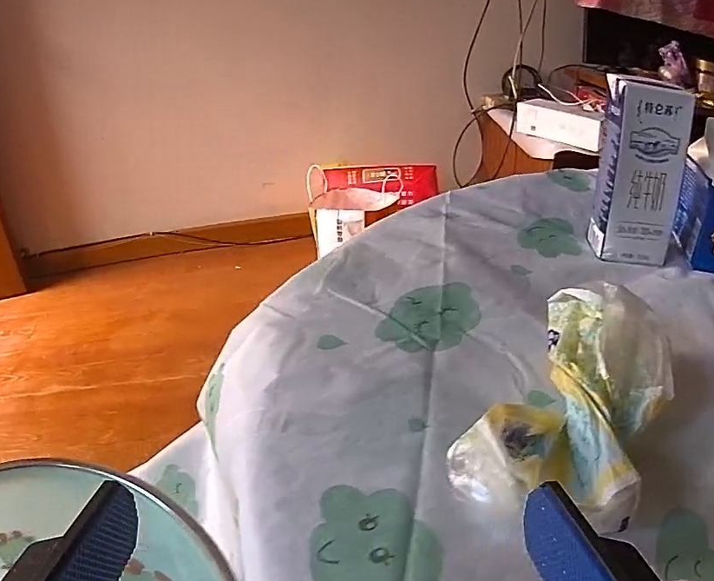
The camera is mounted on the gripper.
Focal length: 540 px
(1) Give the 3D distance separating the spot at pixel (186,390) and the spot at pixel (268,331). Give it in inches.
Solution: about 39.1 in
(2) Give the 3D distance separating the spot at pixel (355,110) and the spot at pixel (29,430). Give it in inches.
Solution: about 51.3 in
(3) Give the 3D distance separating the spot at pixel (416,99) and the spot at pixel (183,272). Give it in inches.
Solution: about 36.4 in
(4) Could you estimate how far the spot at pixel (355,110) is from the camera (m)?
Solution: about 1.629 m
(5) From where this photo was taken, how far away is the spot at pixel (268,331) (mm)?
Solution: about 288 mm
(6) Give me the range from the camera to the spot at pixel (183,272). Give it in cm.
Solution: about 164.3 cm
